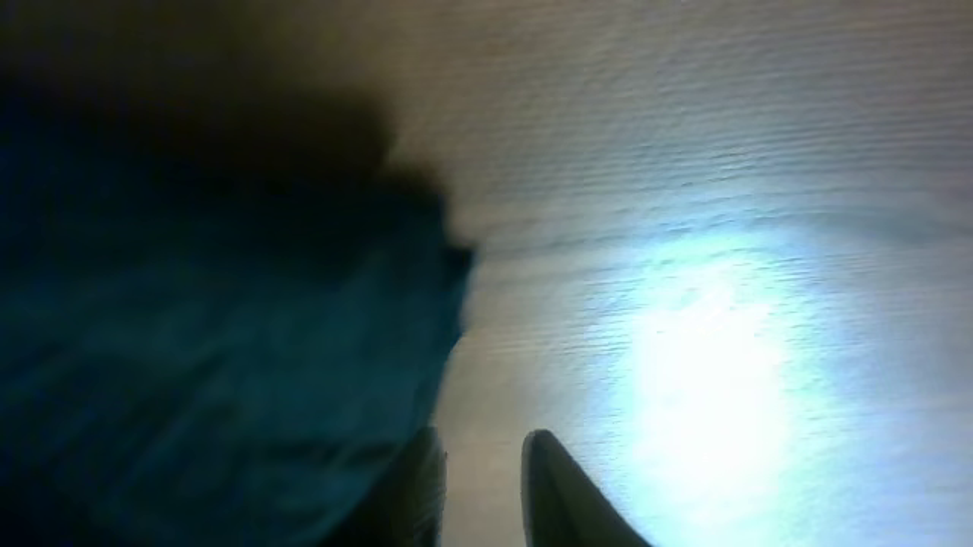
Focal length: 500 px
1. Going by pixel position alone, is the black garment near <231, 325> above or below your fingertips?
above
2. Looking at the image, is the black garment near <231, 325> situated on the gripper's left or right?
left
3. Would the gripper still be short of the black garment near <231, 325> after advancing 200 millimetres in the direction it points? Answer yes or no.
no
